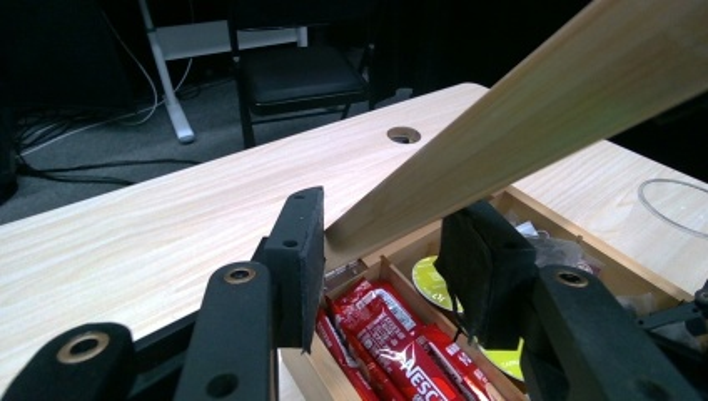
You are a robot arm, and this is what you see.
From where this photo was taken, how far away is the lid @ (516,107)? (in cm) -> The lid @ (516,107) sits 4.9cm from the camera.
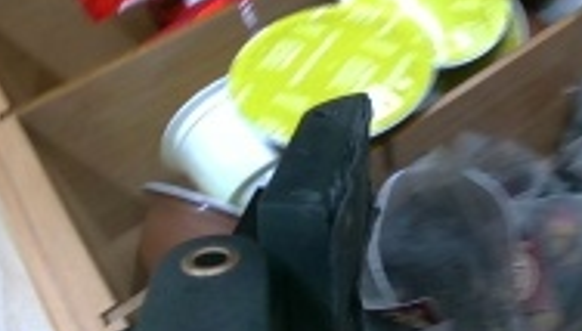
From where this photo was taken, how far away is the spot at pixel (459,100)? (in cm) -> The spot at pixel (459,100) sits 16.7cm from the camera.
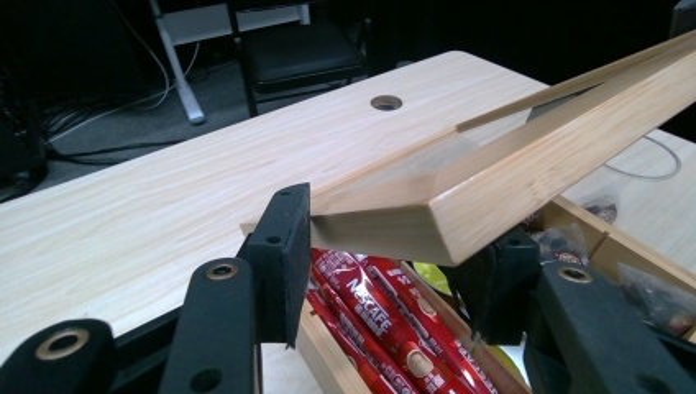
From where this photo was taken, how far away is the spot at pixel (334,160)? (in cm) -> The spot at pixel (334,160) sits 45.1cm from the camera.
